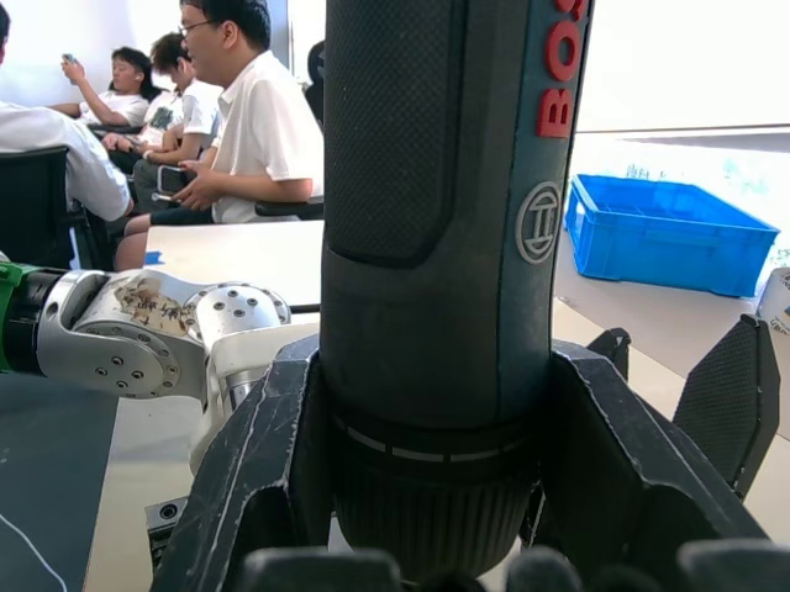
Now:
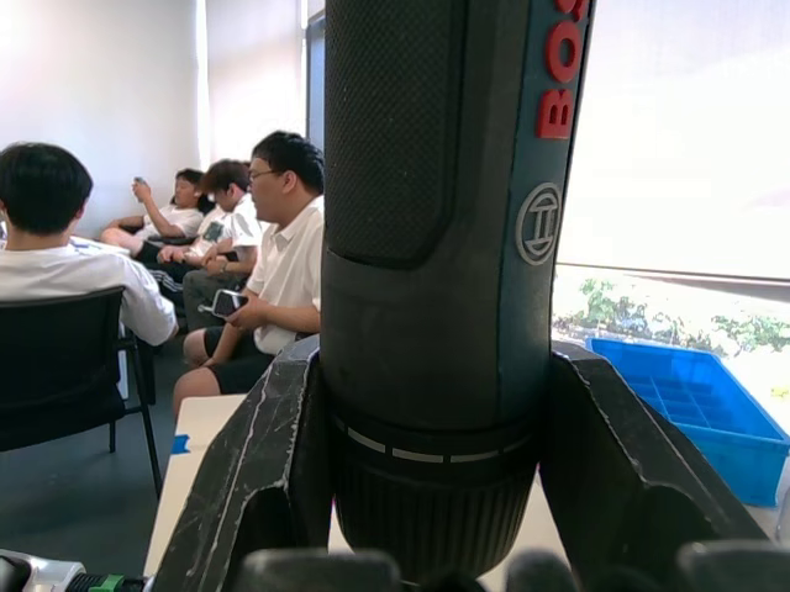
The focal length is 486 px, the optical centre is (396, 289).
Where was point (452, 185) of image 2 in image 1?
on the gripper
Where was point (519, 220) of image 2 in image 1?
on the gripper
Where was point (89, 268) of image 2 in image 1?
[23, 122]
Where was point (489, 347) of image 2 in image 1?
on the gripper
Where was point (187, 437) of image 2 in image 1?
[160, 254]
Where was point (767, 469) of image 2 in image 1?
[750, 260]
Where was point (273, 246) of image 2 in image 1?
[233, 107]
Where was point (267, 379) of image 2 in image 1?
on the gripper
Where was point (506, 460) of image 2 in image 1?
on the gripper
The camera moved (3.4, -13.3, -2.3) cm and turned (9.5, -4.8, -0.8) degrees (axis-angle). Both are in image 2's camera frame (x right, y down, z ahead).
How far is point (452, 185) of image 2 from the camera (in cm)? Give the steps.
Match in image 1: it moves with the camera, so can't triangulate
Estimated depth ≈ 6.1 cm
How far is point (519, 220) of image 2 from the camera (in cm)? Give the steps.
Match in image 1: it moves with the camera, so can't triangulate
Estimated depth ≈ 6.4 cm
